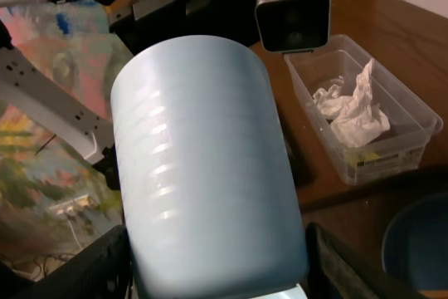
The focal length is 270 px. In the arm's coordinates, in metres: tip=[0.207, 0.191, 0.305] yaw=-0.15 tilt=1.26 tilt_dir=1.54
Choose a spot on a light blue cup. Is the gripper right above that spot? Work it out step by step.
Light blue cup: pixel (209, 198)
Spot straight below the gripper: (209, 247)
Gap right in the picture ≈ 0.010 m
Gap up in the picture ≈ 0.001 m
Picture right, in the arm's axes = (cos(yaw), sin(yaw)) = (cos(-0.15), sin(-0.15)) = (0.989, -0.149)
Picture up, in the arm's axes = (-sin(yaw), cos(yaw)) = (0.149, 0.989)
Move = gap right × picture right + gap up × picture up = 0.010 × (0.989, -0.149) + 0.001 × (0.149, 0.989) = (0.010, -0.001) m
Target = tip + move = (0.207, 0.191) + (0.010, -0.001) = (0.217, 0.190) m
Distance to move = √(0.010² + (-0.001)²) = 0.010 m
Lined up (within 0.02 m)? 0.010 < 0.02, so yes
